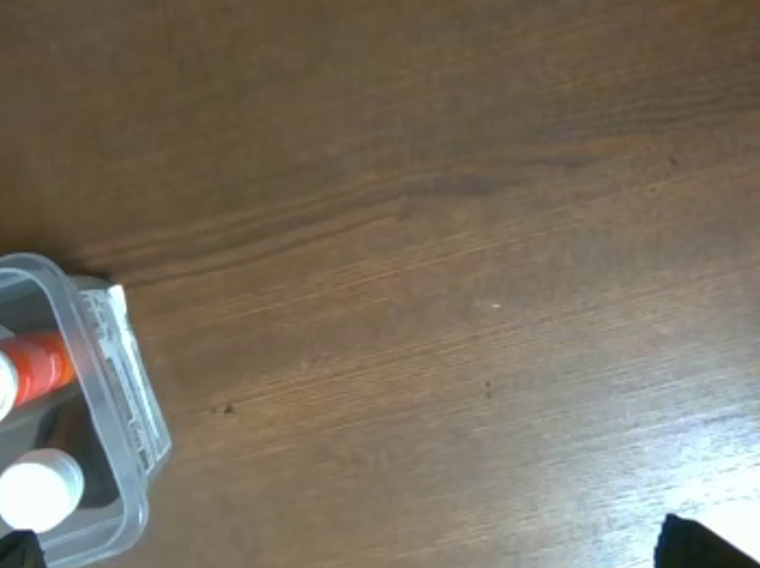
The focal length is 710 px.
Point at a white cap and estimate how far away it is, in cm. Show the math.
Position in the image: (40, 479)
Opposite edges: (15, 460), (64, 519)
Size in pixels = √((64 − 15)² + (519 − 460)²) = 77 px
Physical size ≈ 3.1 cm
Distance = focal length × physical size ÷ size in pixels = 710 × 3.1 ÷ 77 = 28.6 cm
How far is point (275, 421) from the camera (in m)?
0.39
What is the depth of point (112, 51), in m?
0.38
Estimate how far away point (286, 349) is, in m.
0.39
